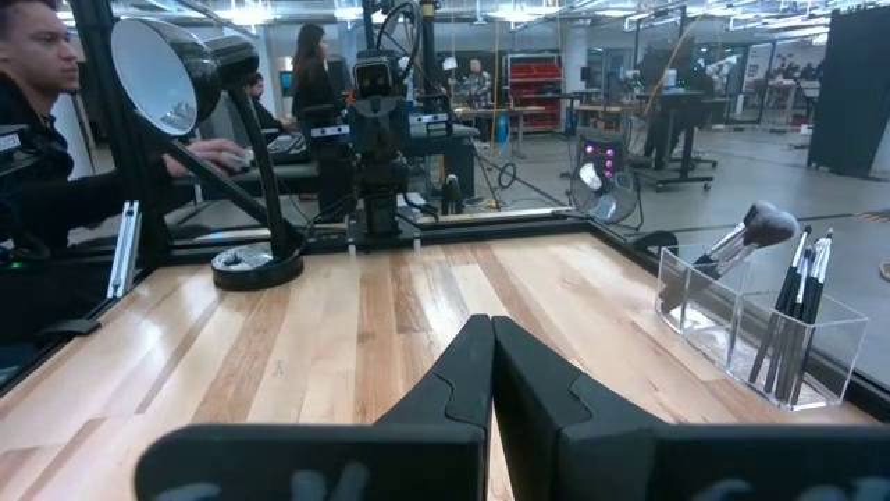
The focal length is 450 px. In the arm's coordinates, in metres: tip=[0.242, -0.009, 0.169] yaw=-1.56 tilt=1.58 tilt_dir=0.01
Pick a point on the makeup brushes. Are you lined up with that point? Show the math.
Makeup brushes: at (796, 294)
Where the gripper would land if lowered vertically: below the picture
Gap right in the picture: about 0.278 m
Gap up in the picture: about 0.237 m
Picture right, in the arm's axes = (cos(yaw), sin(yaw)) = (cos(-1.56), sin(-1.56)) = (0.011, -1.000)
Picture up, in the arm's axes = (-sin(yaw), cos(yaw)) = (1.000, 0.011)
Move = gap right * picture right + gap up * picture up = 0.278 * (0.011, -1.000) + 0.237 * (1.000, 0.011) = (0.240, -0.275) m
Goal = tip + move = (0.242, -0.009) + (0.240, -0.275) = (0.482, -0.284) m
Length of the move = sqrt(0.240^2 + (-0.275)^2) = 0.365 m
Lined up (within 0.02 m)? 0.365 >= 0.02, so no
